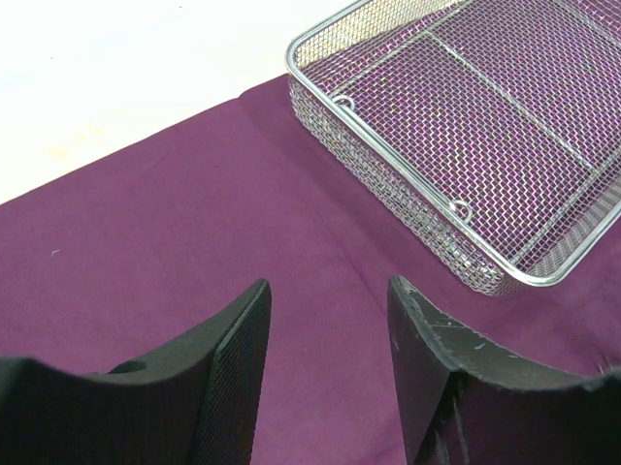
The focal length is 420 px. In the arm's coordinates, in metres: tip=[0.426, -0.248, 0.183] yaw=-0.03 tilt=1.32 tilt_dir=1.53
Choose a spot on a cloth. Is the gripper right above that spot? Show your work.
Cloth: pixel (83, 271)
Where the gripper would land: (316, 358)
Error right in the picture ≈ -0.170 m
Error up in the picture ≈ 0.058 m
Picture right, in the arm's axes = (cos(yaw), sin(yaw)) = (cos(-0.03), sin(-0.03)) = (1.000, -0.030)
Picture up, in the arm's axes = (-sin(yaw), cos(yaw)) = (0.030, 1.000)
Move = error right * picture right + error up * picture up = -0.170 * (1.000, -0.030) + 0.058 * (0.030, 1.000) = (-0.168, 0.063) m
Target = tip + move = (0.426, -0.248) + (-0.168, 0.063) = (0.258, -0.185) m
Length of the move = sqrt((-0.168)^2 + 0.063^2) = 0.179 m
Lined up (within 0.02 m)? 0.179 >= 0.02, so no
